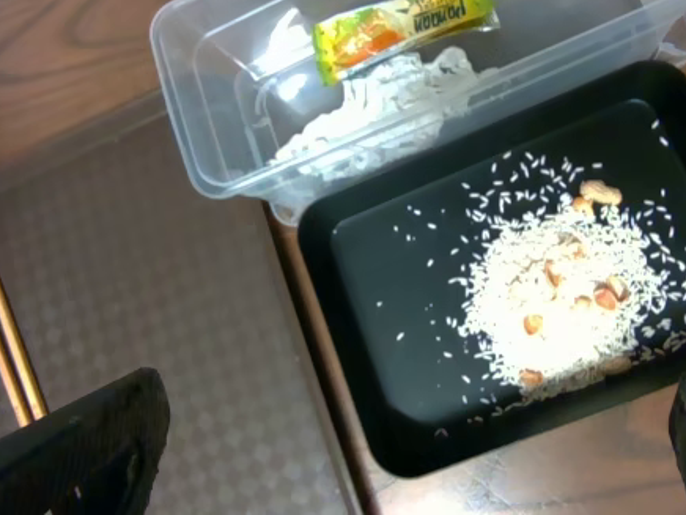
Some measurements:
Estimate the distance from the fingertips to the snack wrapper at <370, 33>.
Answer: Approx. 324 mm
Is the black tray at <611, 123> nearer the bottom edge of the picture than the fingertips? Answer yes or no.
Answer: No
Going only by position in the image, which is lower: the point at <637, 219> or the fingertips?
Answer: The fingertips
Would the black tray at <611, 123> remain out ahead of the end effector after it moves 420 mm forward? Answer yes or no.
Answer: No
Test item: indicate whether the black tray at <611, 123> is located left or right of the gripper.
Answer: Right
